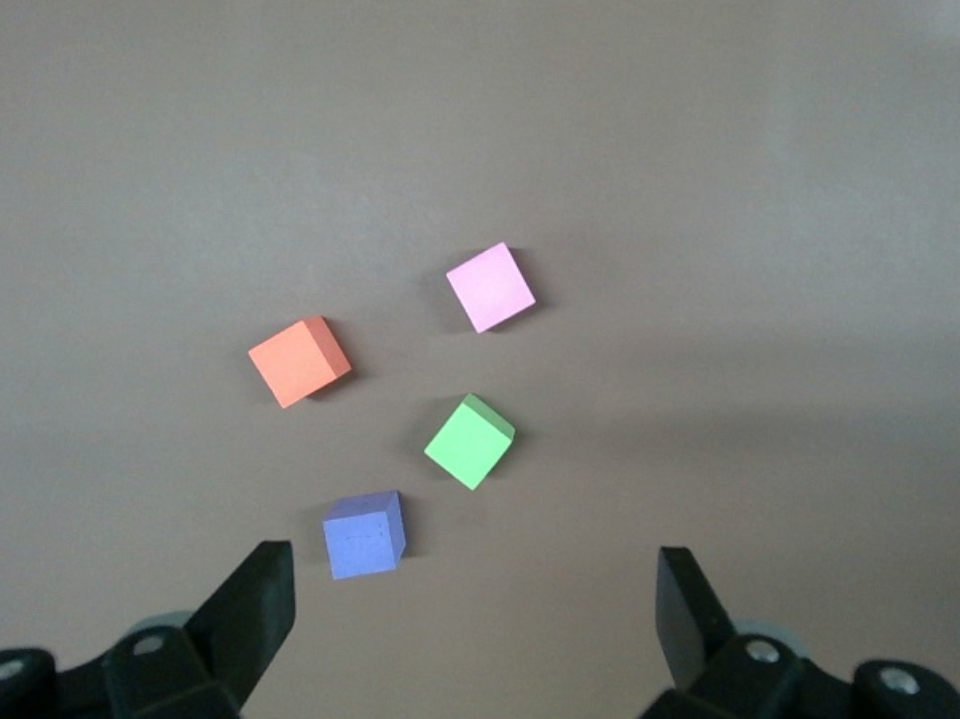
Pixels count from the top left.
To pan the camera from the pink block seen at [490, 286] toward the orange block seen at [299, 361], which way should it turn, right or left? Left
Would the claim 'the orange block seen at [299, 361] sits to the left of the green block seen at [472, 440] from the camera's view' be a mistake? No
